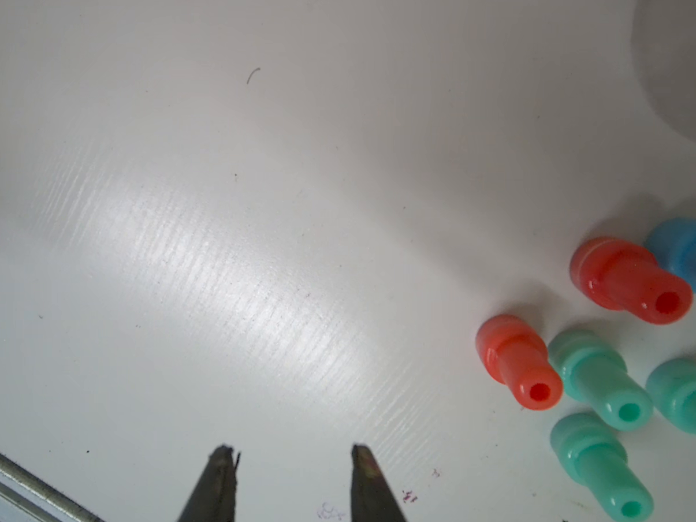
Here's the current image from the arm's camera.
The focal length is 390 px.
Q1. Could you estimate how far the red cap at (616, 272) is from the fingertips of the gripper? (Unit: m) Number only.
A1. 0.142

